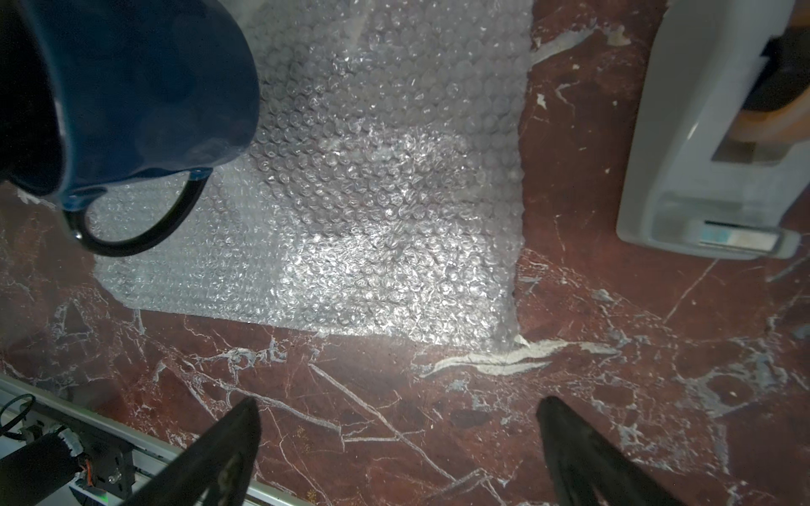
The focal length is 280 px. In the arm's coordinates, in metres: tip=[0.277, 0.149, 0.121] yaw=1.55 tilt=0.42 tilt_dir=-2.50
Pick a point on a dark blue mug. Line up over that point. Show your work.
Dark blue mug: at (130, 81)
Where the gripper would land: (441, 304)
Error right in the picture: about -0.099 m
Error up in the picture: about 0.105 m
Picture right, in the arm's axes = (cos(yaw), sin(yaw)) = (cos(1.55), sin(1.55)) = (0.021, 1.000)
Picture up, in the arm's axes = (-sin(yaw), cos(yaw)) = (-1.000, 0.021)
Move = error right * picture right + error up * picture up = -0.099 * (0.021, 1.000) + 0.105 * (-1.000, 0.021) = (-0.107, -0.097) m
Goal = tip + move = (0.277, 0.149) + (-0.107, -0.097) = (0.170, 0.052) m
Length of the move = sqrt((-0.107)^2 + (-0.097)^2) = 0.144 m
Lined up already (within 0.02 m)? 0.144 >= 0.02, so no
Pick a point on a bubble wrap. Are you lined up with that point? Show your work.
Bubble wrap: at (352, 230)
Where the gripper would land: (441, 304)
Error right in the picture: about -0.066 m
Error up in the picture: about 0.047 m
Picture right, in the arm's axes = (cos(yaw), sin(yaw)) = (cos(1.55), sin(1.55)) = (0.021, 1.000)
Picture up, in the arm's axes = (-sin(yaw), cos(yaw)) = (-1.000, 0.021)
Move = error right * picture right + error up * picture up = -0.066 * (0.021, 1.000) + 0.047 * (-1.000, 0.021) = (-0.048, -0.065) m
Goal = tip + move = (0.277, 0.149) + (-0.048, -0.065) = (0.229, 0.084) m
Length of the move = sqrt((-0.048)^2 + (-0.065)^2) = 0.081 m
Lined up (within 0.02 m)? 0.081 >= 0.02, so no
